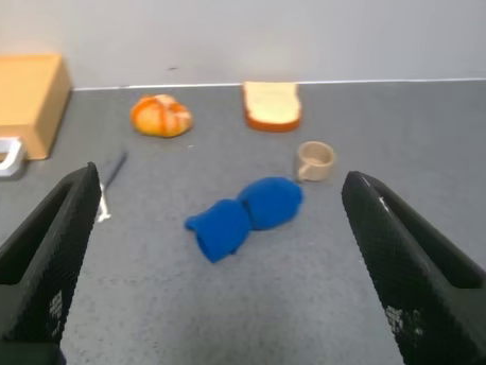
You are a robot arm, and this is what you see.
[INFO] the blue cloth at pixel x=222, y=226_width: 0.070 m
